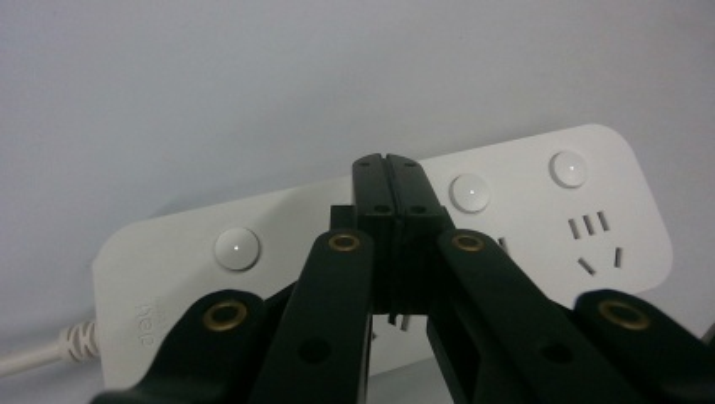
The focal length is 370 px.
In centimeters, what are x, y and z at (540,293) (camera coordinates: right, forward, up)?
(3.1, 6.2, -1.6)

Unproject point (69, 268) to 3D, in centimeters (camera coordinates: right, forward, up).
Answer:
(-11.3, 14.3, -2.7)

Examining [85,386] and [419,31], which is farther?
[419,31]

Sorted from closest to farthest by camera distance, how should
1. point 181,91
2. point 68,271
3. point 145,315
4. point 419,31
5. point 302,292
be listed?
point 302,292 → point 145,315 → point 68,271 → point 181,91 → point 419,31

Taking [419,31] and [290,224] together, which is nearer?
[290,224]

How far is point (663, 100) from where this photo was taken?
190mm

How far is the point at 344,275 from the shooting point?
6.6cm

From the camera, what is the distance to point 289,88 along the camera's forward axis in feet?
0.559

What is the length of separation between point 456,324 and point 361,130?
0.116 metres

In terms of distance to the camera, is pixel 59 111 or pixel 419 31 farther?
pixel 419 31

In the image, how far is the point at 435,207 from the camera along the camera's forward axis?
0.275 ft

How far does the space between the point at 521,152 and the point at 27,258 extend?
0.197 meters

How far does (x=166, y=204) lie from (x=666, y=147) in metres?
0.240

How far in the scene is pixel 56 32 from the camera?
0.166 meters

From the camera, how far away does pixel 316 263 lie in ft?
0.226

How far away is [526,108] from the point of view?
0.180 meters

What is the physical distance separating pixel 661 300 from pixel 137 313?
213 mm

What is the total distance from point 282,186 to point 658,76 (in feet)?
0.674

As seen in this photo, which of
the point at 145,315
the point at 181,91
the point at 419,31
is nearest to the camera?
the point at 145,315

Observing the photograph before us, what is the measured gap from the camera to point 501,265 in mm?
70

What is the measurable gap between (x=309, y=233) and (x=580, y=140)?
11.3 centimetres

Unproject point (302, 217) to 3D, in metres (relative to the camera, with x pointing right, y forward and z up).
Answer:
(-0.018, 0.126, -0.006)

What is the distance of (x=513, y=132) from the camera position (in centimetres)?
17.6
